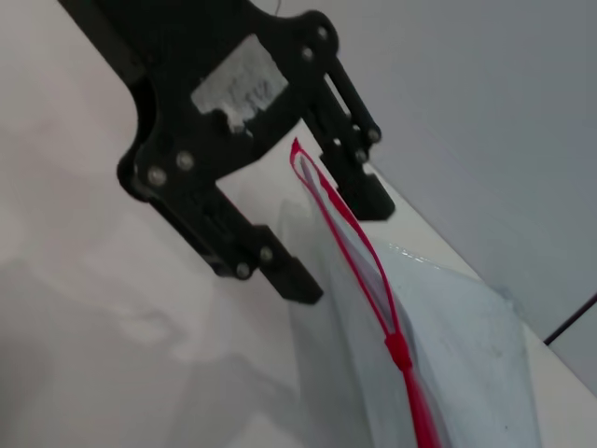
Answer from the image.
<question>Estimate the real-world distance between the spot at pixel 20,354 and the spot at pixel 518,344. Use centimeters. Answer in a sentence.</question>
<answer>The distance from the spot at pixel 20,354 to the spot at pixel 518,344 is 33.0 centimetres.</answer>
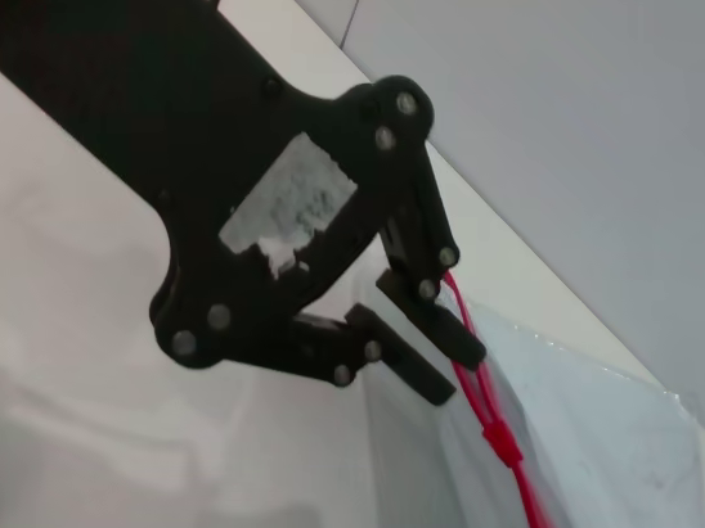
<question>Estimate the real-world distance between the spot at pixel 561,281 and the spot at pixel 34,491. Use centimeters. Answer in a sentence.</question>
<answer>The distance from the spot at pixel 561,281 to the spot at pixel 34,491 is 33.3 centimetres.</answer>
